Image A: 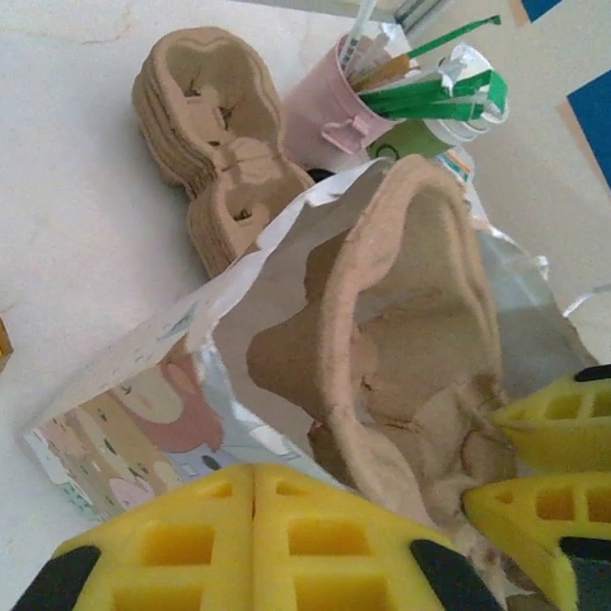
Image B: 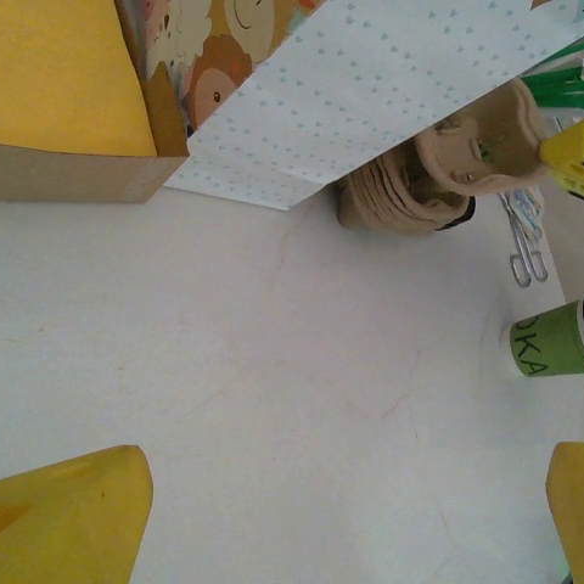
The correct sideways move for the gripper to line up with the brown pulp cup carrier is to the right.
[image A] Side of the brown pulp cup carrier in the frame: left.
